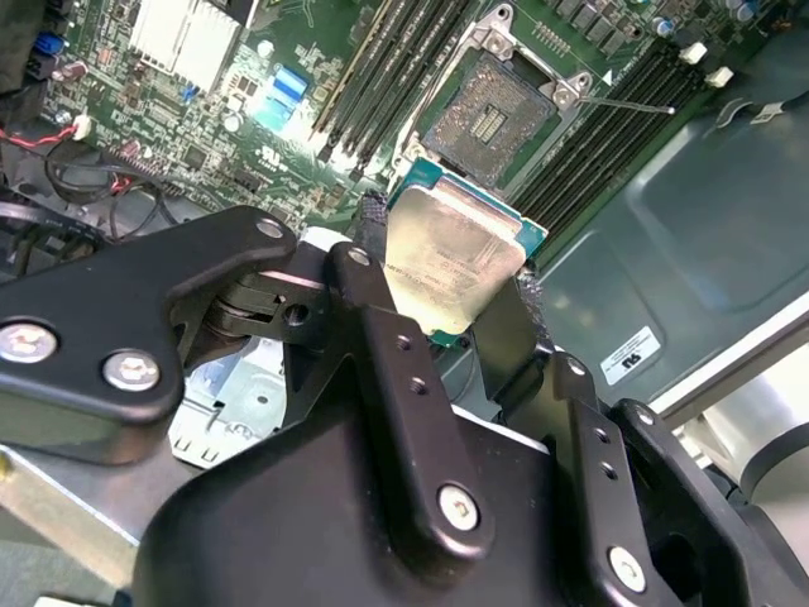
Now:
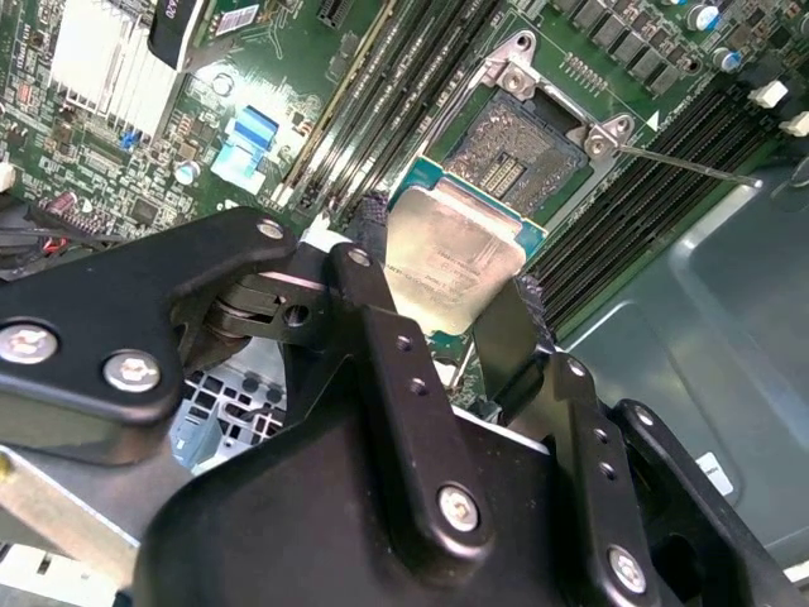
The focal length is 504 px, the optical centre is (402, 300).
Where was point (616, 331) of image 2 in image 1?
[583, 256]
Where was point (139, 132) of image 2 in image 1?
[197, 88]
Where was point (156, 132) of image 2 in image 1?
[210, 87]
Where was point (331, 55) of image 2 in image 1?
[352, 23]
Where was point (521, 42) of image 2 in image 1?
[501, 13]
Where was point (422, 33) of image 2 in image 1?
[424, 6]
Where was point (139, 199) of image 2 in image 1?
[192, 146]
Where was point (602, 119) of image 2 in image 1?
[566, 76]
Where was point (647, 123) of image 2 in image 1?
[603, 79]
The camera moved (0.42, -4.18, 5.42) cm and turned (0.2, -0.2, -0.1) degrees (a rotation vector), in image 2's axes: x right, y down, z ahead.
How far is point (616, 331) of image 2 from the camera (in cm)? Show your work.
Match in image 1: (583, 256)
Lens distortion: small
With the camera's turn undone = (583, 256) rotated by (-0.2, 0.2, 0.1) degrees = (585, 258)
Disparity in y = 258 - 331 = -73 px
Pixels from centre = 258 - 300 = -42 px
Depth = (focal length × move down - pixels from centre × move ahead) / disparity = (504 × (-4.18) - (-42) × 5.42) / (-73) = (-2106.72 - (-227.64)) / (-73) = -1879.08 / (-73) = 25.7 cm
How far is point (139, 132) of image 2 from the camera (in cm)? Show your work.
Match in image 1: (197, 88)
Lens distortion: small
With the camera's turn undone = (197, 88) rotated by (-0.2, 0.2, 0.1) degrees = (200, 90)
Disparity in x = 200 - 139 = 61 px
Pixels from centre = 200 - 402 = -202 px
Depth = (focal length × move right - pixels from centre × move ahead) / disparity = (504 × 0.42 - (-202) × 5.42) / 61 = (211.68 - (-1094.84)) / 61 = 1306.52 / 61 = 21.4 cm
